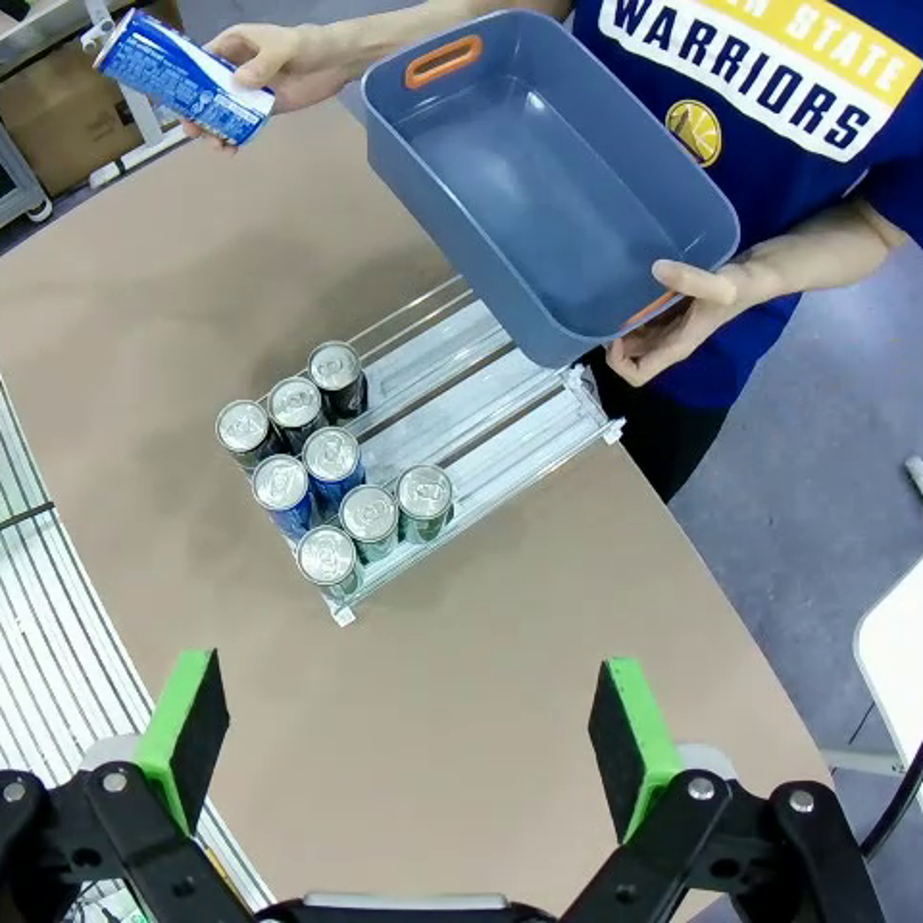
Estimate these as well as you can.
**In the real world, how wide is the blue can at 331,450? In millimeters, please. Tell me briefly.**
The physical width of the blue can at 331,450 comes out to 45 mm.

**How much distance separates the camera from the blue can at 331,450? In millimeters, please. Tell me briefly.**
The camera is separated from the blue can at 331,450 by 621 mm.

